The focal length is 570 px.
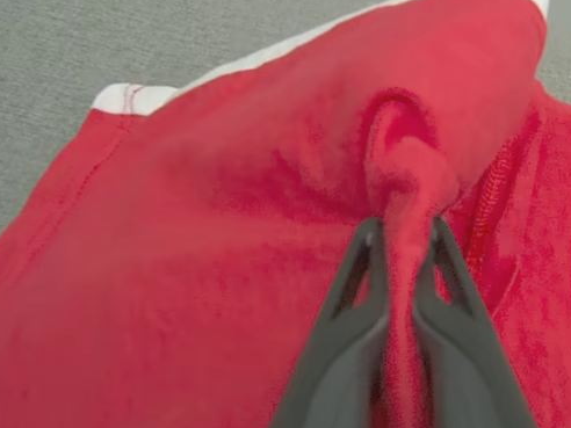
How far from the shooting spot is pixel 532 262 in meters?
0.177

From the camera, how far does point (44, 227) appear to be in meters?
0.201

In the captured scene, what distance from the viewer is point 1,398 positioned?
15.9cm

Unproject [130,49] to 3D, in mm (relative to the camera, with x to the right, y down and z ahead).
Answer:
(-68, -74, 266)

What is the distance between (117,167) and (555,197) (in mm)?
149

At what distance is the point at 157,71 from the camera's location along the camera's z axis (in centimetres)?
26.0

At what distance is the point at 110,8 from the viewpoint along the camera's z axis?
0.279 meters

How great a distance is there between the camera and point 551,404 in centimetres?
15.3

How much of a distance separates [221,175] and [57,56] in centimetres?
15.0

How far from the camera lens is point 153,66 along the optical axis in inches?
10.28

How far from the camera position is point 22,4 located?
28.0 cm

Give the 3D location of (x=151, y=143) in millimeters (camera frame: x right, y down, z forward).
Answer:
(-43, -23, 197)

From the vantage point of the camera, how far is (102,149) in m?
0.220

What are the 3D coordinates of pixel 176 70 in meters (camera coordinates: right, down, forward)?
(-0.047, -0.064, 0.260)
